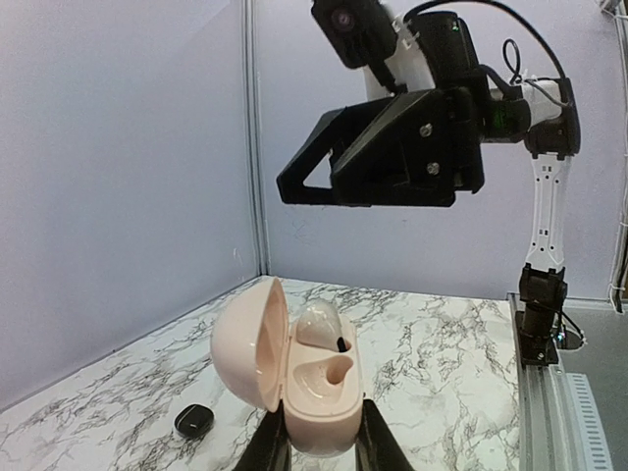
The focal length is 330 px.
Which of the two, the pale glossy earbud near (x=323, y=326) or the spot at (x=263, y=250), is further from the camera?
the spot at (x=263, y=250)
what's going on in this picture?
a gripper's dark fingers are at an open pale pink earbud case with an earbud in it, over a marble-patterned surface, with a robot arm and its black gripper across from it.
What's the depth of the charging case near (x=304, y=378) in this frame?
8 centimetres
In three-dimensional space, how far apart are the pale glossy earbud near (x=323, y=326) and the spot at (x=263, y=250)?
96 centimetres
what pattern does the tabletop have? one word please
marble
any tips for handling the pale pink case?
grip it gently by the sides of its base and keep it upright so nothing falls out while the lid is open.
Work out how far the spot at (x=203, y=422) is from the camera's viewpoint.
37 centimetres
